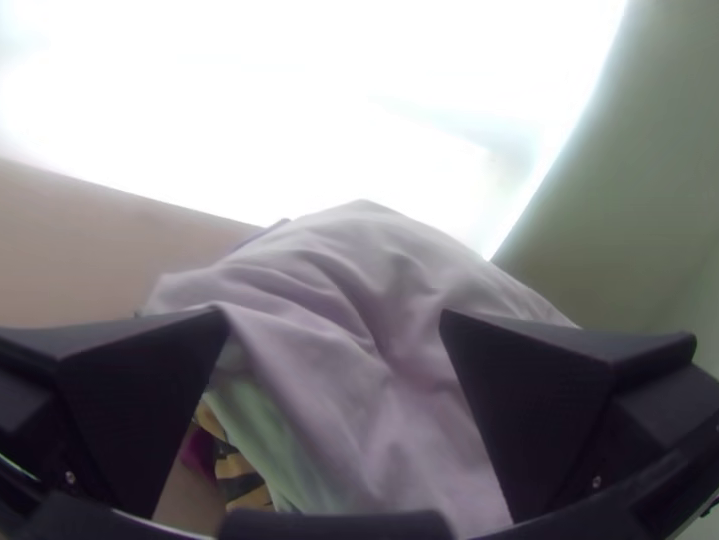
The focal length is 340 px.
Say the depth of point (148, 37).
It's roughly 15.2 inches from the lens.
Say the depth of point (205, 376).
It's roughly 3.5 inches from the lens.
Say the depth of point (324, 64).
It's roughly 17.8 inches from the lens.
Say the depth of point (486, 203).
It's roughly 25.1 inches from the lens.
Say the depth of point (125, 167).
It's roughly 20.9 inches from the lens.
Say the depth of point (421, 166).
It's roughly 22.7 inches from the lens.
